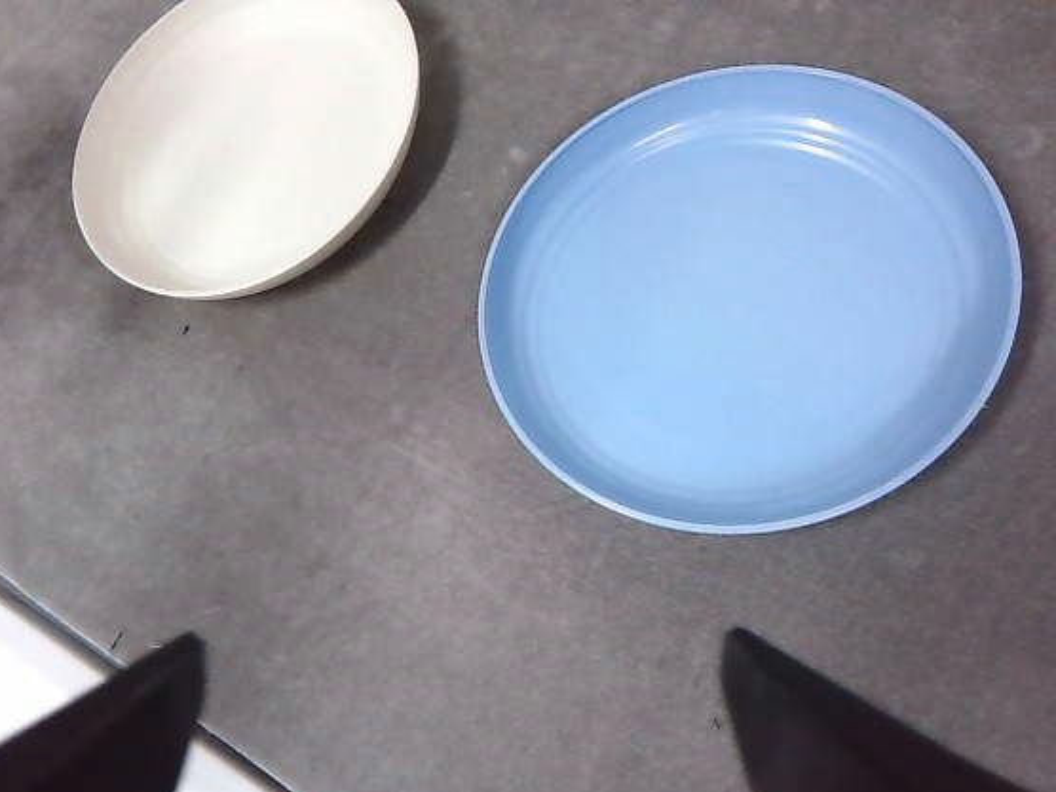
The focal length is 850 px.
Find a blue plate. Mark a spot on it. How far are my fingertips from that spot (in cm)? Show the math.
Where the fingertips would meet: at (470, 658), depth ~ 12.3 cm
Blue plate: at (753, 293), depth ~ 35.3 cm
Ahead = object depth - fingertip depth = 35.3 - 12.3 = 23.0 cm
Right of the fingertips ~ 11.8 cm
Down from the fingertips ~ -9.5 cm
Distance = sqrt(ahead**2 + right**2 + down**2) = sqrt(23.0**2 + 11.8**2 + (-9.5)**2) = 27.5 cm
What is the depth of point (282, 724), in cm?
36.1
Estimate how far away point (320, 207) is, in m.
0.430
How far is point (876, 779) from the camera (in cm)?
8.4
